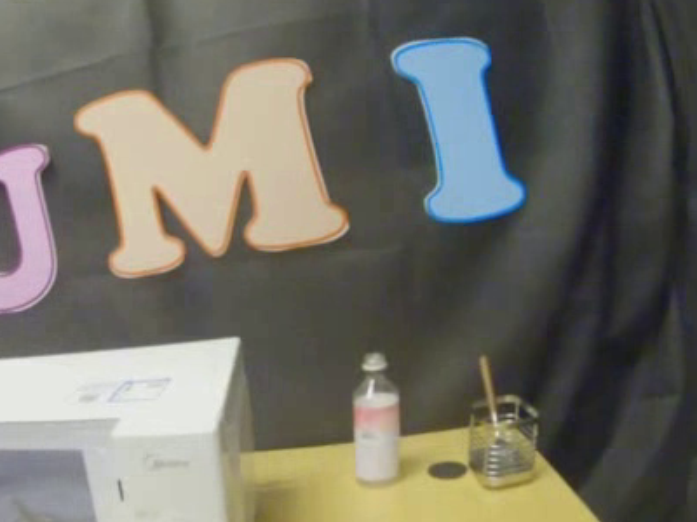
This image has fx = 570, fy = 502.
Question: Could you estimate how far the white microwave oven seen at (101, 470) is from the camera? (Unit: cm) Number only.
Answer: 38.8

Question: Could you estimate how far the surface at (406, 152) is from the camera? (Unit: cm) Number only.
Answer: 84.7

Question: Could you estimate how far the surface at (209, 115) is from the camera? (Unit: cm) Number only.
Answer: 81.9

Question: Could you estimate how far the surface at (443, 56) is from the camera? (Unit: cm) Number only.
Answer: 84.4

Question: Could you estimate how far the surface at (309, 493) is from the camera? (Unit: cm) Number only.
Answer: 72.2

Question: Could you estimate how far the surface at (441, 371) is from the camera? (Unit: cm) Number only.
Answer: 88.2

